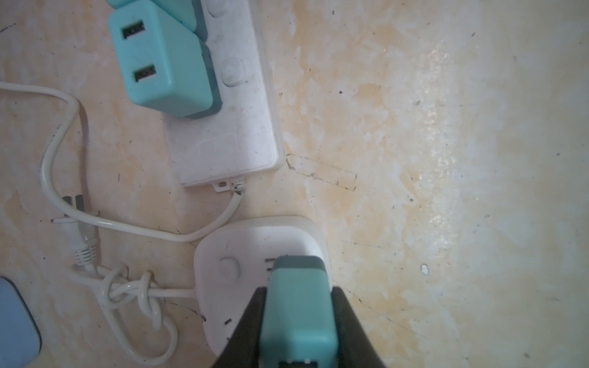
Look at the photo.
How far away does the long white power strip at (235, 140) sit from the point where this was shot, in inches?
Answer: Estimated at 5.4 inches.
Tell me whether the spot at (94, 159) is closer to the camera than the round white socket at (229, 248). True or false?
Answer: false
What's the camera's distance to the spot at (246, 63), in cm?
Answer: Roughly 13.2 centimeters.
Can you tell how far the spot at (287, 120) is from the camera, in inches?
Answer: Somewhere near 6.3 inches.
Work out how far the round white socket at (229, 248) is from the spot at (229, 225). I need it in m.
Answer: About 0.016 meters, straight-line.
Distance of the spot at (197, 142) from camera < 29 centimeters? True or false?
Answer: true
